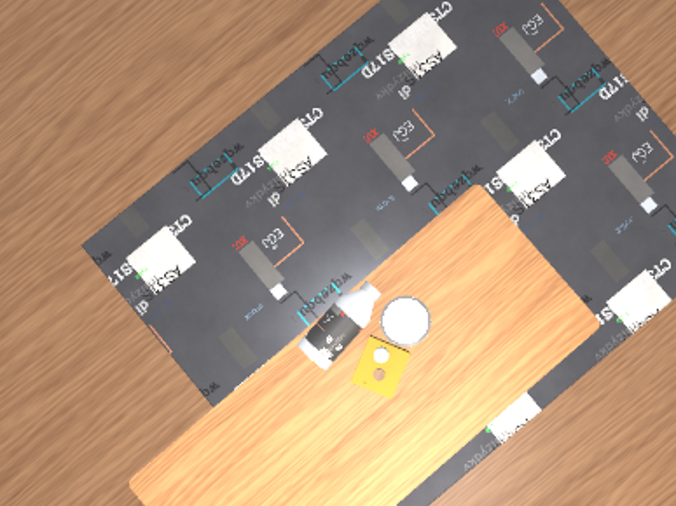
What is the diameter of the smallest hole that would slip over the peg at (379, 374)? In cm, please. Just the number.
1.7

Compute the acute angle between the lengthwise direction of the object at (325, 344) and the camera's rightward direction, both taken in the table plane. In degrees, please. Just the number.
48

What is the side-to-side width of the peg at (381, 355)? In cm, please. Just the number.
2.0

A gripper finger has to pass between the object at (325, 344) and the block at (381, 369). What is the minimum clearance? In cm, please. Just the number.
1.4

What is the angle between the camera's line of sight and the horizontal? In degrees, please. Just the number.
84

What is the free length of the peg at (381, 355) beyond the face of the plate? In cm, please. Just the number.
5.2

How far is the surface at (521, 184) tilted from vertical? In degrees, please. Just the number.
90

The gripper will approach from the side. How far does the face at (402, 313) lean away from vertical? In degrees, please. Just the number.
90

